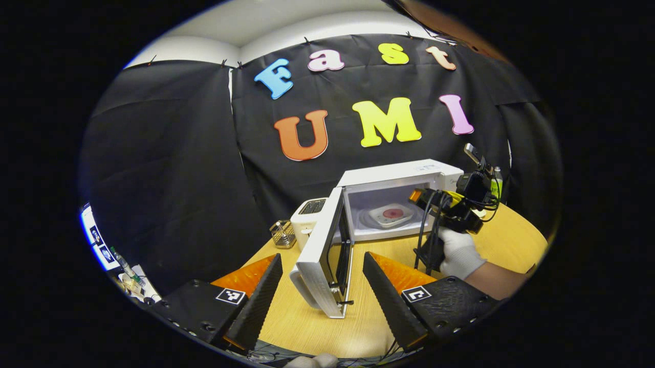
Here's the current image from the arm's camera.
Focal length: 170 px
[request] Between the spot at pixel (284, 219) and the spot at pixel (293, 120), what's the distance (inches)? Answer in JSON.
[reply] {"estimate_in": 26.5}
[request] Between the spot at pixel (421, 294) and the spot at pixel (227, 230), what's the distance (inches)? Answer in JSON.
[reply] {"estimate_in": 38.6}
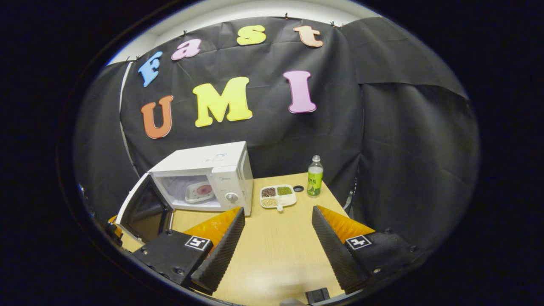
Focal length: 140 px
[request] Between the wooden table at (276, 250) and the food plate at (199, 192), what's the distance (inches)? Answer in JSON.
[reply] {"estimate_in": 17.9}
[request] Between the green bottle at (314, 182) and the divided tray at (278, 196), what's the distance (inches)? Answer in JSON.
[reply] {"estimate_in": 6.9}
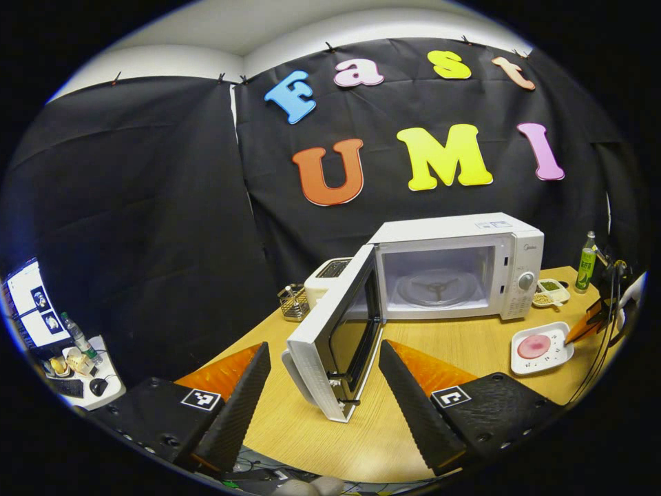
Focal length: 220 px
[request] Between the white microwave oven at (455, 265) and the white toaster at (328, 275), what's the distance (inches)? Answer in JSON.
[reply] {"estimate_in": 15.9}
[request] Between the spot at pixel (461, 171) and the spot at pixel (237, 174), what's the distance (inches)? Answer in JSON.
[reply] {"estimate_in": 36.9}
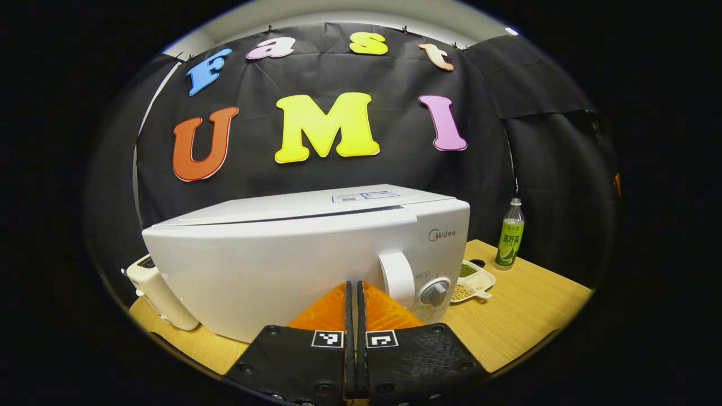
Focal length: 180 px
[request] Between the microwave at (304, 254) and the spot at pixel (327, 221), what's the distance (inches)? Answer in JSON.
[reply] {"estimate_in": 1.4}
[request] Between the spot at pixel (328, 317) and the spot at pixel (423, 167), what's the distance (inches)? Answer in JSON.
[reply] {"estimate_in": 24.4}
